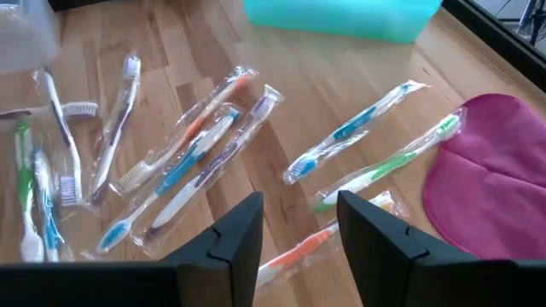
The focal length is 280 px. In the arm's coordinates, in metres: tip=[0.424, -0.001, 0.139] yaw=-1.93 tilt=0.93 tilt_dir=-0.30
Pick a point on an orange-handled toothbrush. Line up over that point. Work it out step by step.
Orange-handled toothbrush: at (298, 250)
Spot straight below the gripper: (303, 268)
Offset right in the picture ≈ -0.004 m
Offset up in the picture ≈ 0.013 m
Picture right, in the arm's axes = (cos(yaw), sin(yaw)) = (cos(-1.93), sin(-1.93)) = (-0.352, -0.936)
Picture up, in the arm's axes = (-sin(yaw), cos(yaw)) = (0.936, -0.352)
Move = offset right × picture right + offset up × picture up = -0.004 × (-0.352, -0.936) + 0.013 × (0.936, -0.352) = (0.014, -0.001) m
New position = tip + move = (0.424, -0.001) + (0.014, -0.001) = (0.438, -0.002) m
Distance to move = √(0.014² + (-0.001)²) = 0.014 m
Lined up to begin with (within 0.02 m)? 0.014 < 0.02, so yes
